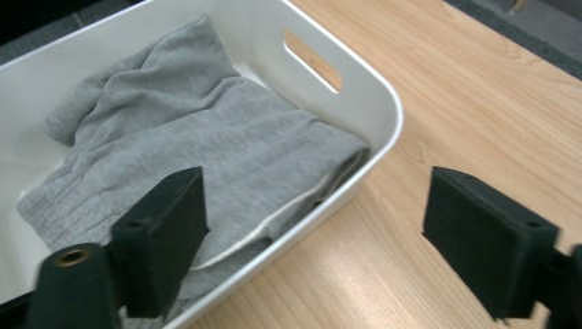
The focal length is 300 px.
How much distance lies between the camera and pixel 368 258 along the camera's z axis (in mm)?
223

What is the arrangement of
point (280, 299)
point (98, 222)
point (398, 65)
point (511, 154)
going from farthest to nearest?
1. point (398, 65)
2. point (511, 154)
3. point (280, 299)
4. point (98, 222)

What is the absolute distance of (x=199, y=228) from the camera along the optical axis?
0.094 m

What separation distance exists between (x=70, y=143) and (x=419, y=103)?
29.9 cm

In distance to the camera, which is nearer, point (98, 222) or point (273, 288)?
point (98, 222)

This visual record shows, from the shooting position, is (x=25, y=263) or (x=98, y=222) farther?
(x=25, y=263)

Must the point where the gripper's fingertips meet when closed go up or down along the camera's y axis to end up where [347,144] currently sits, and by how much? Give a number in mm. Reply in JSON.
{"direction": "up", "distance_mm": 20}

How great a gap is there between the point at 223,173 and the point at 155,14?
137mm

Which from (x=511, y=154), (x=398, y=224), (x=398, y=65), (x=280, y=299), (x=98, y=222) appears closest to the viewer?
(x=98, y=222)

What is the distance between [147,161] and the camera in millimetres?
209

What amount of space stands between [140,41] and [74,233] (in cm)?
14.8

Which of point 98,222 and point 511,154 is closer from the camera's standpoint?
point 98,222

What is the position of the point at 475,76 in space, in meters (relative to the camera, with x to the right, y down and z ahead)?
(0.187, -0.089, 0.298)

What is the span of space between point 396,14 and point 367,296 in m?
0.307

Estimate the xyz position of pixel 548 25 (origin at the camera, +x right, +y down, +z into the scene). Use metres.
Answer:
(1.001, -0.539, 1.151)

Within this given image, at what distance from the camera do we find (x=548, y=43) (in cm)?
110.9

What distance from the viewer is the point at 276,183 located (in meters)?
0.178

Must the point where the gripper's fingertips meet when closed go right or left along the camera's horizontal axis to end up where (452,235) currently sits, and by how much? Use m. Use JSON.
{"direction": "right", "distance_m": 0.036}

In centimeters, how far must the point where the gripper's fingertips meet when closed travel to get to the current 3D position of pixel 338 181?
8.5

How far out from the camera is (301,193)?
172 millimetres

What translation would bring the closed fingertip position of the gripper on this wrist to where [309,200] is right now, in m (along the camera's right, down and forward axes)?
(0.003, 0.015, 0.064)

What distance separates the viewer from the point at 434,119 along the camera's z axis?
0.276 m

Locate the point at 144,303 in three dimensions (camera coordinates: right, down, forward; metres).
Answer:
(-0.033, 0.032, 0.068)

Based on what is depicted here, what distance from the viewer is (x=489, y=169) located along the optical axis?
0.252 meters

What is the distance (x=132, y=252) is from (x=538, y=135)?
32.9cm

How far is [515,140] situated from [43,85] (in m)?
0.383

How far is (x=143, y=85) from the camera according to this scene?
0.227 m
